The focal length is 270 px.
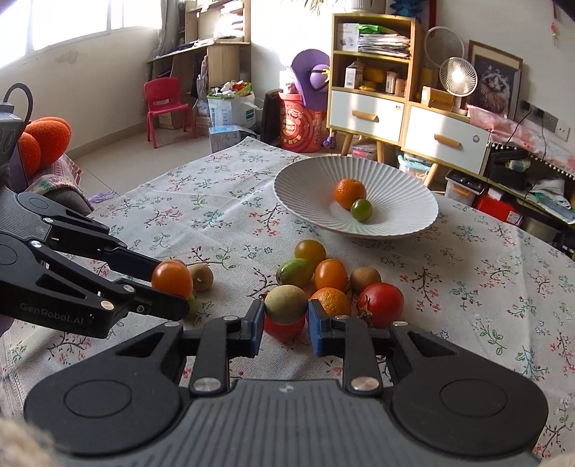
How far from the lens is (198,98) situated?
1.611 meters

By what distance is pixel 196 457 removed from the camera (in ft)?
0.105

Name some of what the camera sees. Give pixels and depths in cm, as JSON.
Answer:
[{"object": "orange", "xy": [349, 193], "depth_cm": 32.5}, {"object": "small green fruit", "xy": [361, 209], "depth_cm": 31.0}, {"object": "white ribbed bowl", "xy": [395, 201], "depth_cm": 33.8}, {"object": "tan round fruit", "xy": [286, 304], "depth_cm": 14.6}]

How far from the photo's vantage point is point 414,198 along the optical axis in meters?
0.324

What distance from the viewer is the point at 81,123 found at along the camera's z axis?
1.602 metres

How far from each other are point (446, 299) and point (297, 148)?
1354 millimetres

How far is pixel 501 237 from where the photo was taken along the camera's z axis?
30.5cm

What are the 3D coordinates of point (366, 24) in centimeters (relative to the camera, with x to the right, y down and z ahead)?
(34.8, -94.3, 82.0)

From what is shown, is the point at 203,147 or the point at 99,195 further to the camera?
the point at 203,147

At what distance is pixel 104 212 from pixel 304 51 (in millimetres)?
1270

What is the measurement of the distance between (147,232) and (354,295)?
262mm

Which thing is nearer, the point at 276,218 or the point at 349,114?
the point at 276,218

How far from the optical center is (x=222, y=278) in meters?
0.256

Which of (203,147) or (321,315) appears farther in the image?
(203,147)

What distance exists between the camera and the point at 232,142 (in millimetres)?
1471

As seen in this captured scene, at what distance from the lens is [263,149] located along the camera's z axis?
54.7 cm

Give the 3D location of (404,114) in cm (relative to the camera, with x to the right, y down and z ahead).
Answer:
(50.2, -55.0, 95.7)

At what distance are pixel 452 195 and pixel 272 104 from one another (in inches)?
40.80
